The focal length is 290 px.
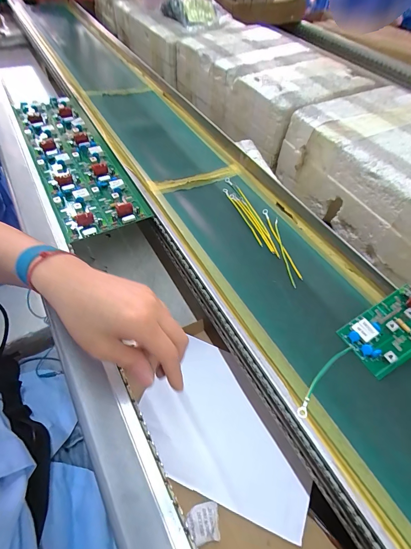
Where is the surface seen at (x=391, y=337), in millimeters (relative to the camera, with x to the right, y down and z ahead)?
(215, 72, 334)

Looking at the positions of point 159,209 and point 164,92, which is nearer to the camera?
point 159,209

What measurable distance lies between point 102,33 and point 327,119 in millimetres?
894

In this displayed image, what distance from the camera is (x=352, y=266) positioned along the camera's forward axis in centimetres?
40.8

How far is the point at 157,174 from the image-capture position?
51.9cm

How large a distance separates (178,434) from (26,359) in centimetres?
32.2

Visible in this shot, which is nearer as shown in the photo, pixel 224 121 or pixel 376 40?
pixel 224 121

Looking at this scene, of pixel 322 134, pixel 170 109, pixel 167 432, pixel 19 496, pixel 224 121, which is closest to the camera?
pixel 19 496

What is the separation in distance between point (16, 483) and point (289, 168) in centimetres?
67.1

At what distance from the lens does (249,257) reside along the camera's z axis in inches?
16.00

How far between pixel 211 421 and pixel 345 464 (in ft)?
0.539

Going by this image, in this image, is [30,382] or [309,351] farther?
[30,382]

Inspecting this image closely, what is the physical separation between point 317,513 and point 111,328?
311 millimetres

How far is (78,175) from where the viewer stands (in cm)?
50.6

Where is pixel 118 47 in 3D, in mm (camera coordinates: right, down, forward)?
(-277, -724, 920)

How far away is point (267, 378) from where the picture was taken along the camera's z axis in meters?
0.313

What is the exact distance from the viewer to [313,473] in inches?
11.43

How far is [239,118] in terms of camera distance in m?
0.727

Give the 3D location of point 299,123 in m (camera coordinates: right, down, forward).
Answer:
(0.186, -0.299, 0.570)

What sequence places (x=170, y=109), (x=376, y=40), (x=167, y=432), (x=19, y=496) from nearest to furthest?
(x=19, y=496) < (x=167, y=432) < (x=170, y=109) < (x=376, y=40)

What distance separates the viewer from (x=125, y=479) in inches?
9.57

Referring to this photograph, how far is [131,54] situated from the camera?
2.844 ft

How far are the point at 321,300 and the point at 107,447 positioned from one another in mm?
292
